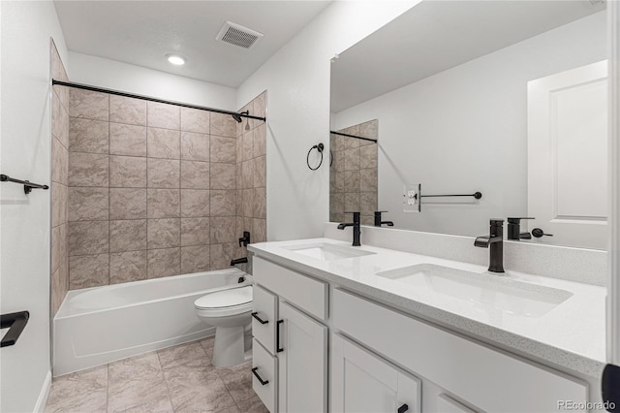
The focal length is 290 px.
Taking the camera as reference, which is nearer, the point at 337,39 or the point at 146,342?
the point at 337,39

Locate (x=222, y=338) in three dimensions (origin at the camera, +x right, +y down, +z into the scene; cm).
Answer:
(-66, 100, 215)

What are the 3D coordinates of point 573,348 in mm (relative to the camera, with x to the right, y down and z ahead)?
(448, 241, 485)

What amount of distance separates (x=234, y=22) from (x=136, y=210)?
199cm

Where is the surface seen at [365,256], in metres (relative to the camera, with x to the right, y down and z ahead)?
(0.25, 0.23, 1.30)

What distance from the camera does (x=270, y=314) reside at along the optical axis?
1401 millimetres

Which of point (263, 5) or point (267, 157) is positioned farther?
point (267, 157)

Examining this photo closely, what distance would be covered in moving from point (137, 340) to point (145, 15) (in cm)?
248

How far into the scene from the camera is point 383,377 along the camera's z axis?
80 centimetres

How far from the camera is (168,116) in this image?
9.94 ft

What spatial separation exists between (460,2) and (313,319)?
4.79 feet

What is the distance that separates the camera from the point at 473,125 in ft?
3.84

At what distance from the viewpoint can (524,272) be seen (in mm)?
996

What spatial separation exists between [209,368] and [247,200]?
1.63m

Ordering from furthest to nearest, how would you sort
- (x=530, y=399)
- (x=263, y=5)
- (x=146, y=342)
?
(x=146, y=342) → (x=263, y=5) → (x=530, y=399)

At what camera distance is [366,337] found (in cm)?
86

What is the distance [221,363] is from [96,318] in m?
1.01

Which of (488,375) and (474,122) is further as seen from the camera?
(474,122)

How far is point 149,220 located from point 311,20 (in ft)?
7.85

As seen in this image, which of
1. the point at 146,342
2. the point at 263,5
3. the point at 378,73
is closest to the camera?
the point at 378,73

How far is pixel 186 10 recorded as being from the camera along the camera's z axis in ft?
6.59

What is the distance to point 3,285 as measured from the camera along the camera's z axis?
3.74 feet

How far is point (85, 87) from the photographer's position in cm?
201
